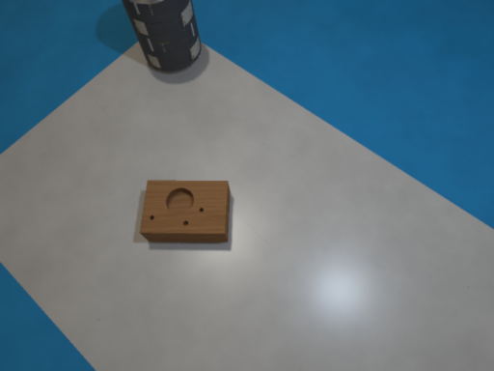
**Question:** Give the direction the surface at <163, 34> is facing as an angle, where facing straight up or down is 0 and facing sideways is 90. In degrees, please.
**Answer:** 90 degrees.

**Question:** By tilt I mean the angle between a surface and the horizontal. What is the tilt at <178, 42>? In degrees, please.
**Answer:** 90 degrees.

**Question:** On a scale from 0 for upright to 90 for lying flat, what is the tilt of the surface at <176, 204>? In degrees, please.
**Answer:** 90 degrees.

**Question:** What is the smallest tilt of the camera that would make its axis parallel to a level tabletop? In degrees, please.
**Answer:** 66 degrees.

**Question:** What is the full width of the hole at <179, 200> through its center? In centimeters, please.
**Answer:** 2.8 cm.

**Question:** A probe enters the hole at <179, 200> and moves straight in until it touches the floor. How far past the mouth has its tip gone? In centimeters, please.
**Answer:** 1.0 cm.

